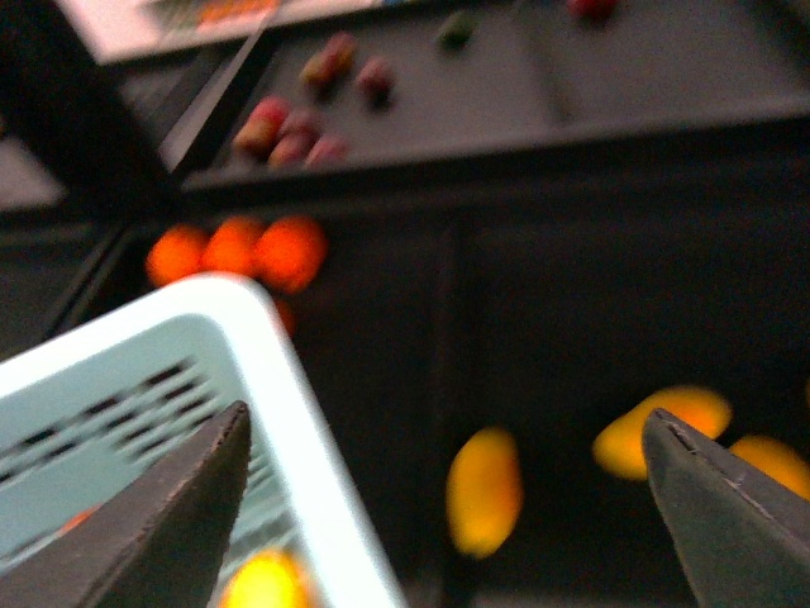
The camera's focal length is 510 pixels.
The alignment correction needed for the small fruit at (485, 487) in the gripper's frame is 6.9 cm to the right and 32.7 cm down.
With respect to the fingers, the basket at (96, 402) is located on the left.
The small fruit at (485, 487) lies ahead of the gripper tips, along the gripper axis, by 26.4 cm.
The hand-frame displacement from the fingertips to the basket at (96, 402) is 14.8 cm to the left, 8.0 cm down and 9.9 cm forward.
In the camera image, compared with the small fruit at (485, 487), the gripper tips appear higher.
